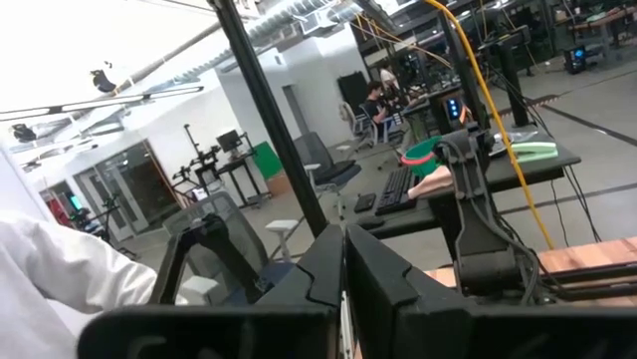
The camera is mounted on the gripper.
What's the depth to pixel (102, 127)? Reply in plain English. I'd say 4.90 meters.
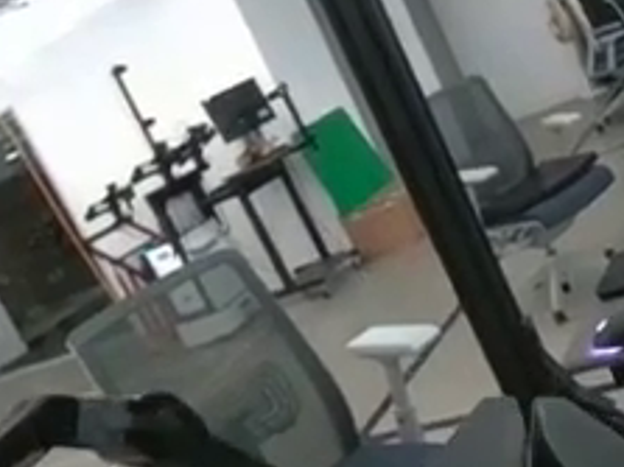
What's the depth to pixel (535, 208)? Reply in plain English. I'd say 3.38 meters.
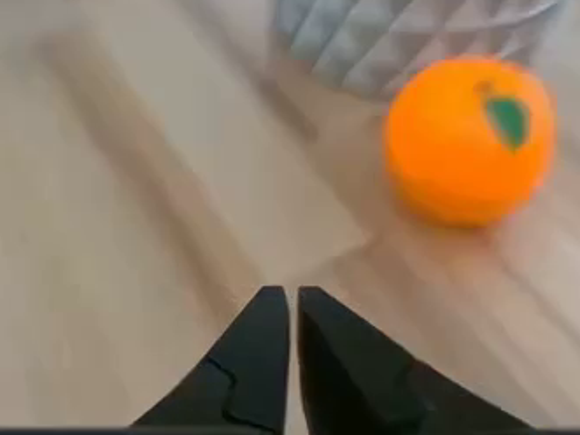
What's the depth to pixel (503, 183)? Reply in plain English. I'd say 0.18 meters.
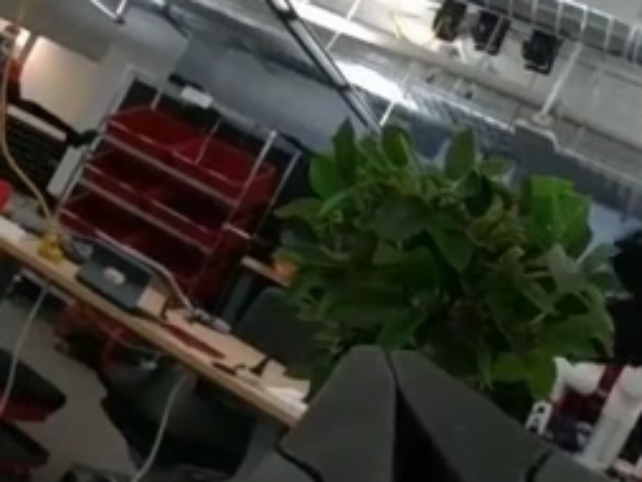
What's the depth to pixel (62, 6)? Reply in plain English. I'd say 5.54 meters.
